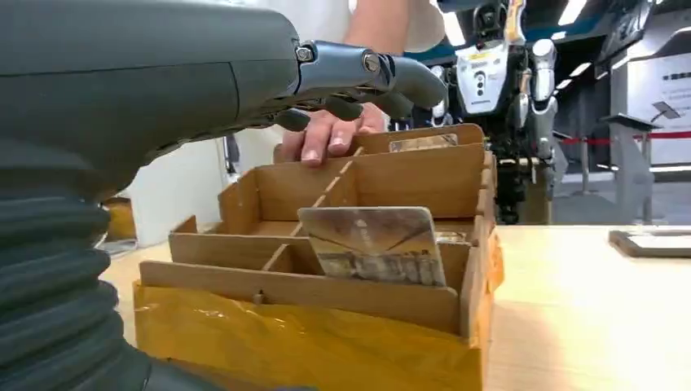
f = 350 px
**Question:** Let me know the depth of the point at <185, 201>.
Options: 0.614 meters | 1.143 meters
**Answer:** 0.614 meters

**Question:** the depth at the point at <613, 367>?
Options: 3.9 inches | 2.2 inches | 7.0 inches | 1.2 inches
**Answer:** 7.0 inches

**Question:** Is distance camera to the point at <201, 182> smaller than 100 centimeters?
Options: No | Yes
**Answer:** Yes

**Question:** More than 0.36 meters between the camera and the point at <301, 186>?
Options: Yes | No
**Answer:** No

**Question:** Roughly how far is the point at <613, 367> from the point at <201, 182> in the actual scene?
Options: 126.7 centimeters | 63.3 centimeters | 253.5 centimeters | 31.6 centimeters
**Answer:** 63.3 centimeters

